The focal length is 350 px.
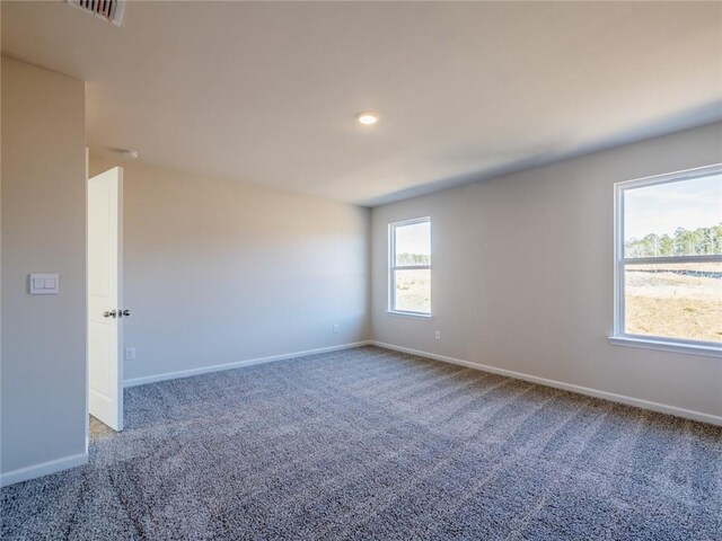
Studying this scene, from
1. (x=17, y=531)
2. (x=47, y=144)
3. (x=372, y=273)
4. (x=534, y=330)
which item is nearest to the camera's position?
(x=17, y=531)

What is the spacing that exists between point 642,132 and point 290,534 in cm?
390

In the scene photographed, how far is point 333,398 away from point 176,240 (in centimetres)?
255

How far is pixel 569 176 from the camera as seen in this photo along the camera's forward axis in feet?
11.9

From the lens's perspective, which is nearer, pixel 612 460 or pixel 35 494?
pixel 35 494

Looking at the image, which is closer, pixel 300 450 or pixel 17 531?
pixel 17 531

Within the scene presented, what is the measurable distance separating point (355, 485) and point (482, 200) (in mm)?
3603

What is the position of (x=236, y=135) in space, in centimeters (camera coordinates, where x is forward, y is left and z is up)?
(304, 109, 118)

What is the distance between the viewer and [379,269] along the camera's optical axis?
19.3 ft

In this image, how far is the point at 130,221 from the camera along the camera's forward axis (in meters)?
3.75

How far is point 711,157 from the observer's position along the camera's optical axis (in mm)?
2797

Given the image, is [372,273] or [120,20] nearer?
[120,20]

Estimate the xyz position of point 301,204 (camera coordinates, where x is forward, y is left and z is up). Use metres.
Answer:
(5.14, 0.88, 0.98)

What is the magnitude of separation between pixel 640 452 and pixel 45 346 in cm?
392

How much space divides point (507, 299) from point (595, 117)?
84.4 inches

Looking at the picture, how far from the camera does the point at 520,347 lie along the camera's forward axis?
13.3 feet

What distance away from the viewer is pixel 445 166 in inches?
152

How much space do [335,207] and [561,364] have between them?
3.74 metres

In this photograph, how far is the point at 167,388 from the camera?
367 cm

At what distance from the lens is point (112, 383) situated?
2.71 meters

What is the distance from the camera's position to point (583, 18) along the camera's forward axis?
1679 millimetres

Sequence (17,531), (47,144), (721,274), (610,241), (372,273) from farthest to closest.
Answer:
(372,273) > (610,241) > (721,274) > (47,144) > (17,531)

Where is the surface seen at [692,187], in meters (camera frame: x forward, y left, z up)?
(2.98, -2.85, 0.71)
